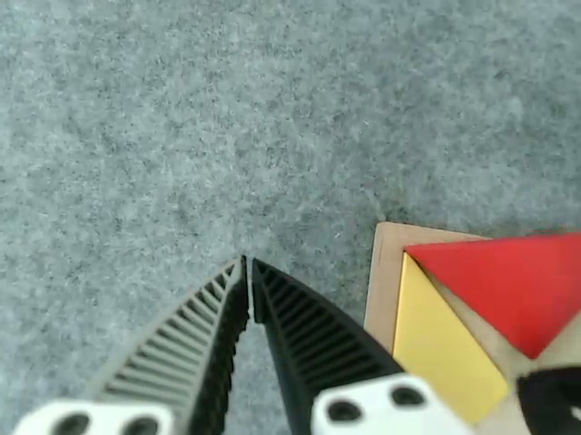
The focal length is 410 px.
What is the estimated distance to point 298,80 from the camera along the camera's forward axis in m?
0.179

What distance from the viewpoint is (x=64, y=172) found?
16.7 centimetres

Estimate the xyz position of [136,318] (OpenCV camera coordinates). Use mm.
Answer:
(-60, 39, 162)

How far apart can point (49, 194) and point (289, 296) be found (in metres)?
0.116

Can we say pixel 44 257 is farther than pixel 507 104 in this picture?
No

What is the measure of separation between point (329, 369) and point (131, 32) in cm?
16.4

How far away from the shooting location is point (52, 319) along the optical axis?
16.0 cm

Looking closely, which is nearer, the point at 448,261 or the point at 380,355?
the point at 380,355

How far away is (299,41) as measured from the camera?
7.15 inches

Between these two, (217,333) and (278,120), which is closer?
(217,333)

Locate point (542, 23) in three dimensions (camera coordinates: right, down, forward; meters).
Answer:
(0.118, -0.092, 0.191)

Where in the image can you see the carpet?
(228, 110)

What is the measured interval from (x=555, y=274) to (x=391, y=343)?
73 millimetres

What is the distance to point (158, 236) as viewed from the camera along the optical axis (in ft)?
0.547

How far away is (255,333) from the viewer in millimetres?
165

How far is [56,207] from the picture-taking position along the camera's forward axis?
16.5 cm

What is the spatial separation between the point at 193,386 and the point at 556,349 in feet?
0.508

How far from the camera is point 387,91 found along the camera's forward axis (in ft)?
0.596
